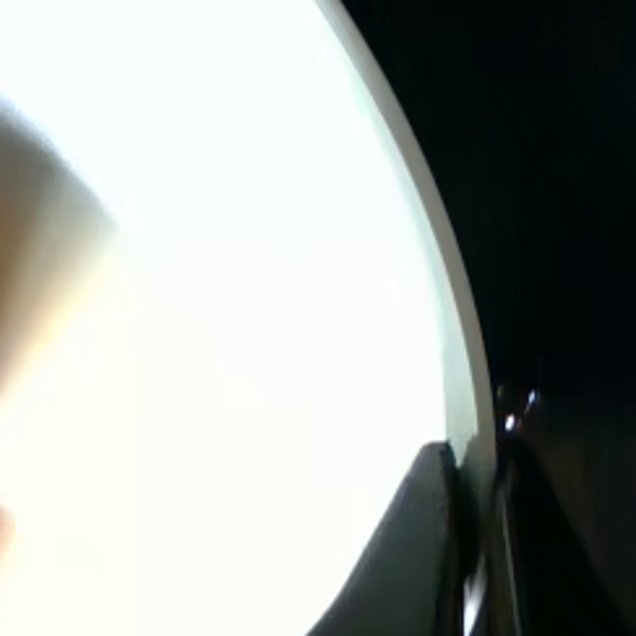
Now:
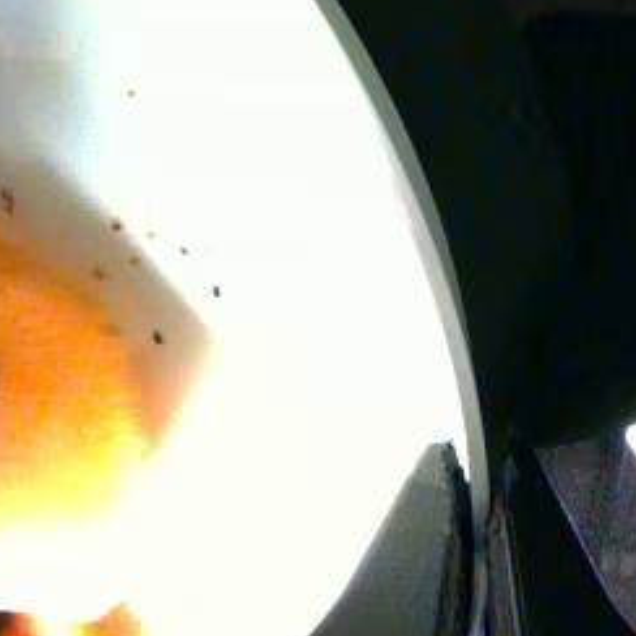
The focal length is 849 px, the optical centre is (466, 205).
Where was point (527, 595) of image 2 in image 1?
on the gripper
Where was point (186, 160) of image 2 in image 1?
out of view
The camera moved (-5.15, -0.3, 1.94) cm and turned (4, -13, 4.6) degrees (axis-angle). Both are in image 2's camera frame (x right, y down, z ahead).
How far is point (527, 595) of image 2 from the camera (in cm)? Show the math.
In image 1: it moves with the camera, so can't triangulate
Estimated depth ≈ 6.2 cm
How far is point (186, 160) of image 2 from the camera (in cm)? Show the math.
In image 1: out of view, so can't triangulate
Estimated depth ≈ 10.5 cm
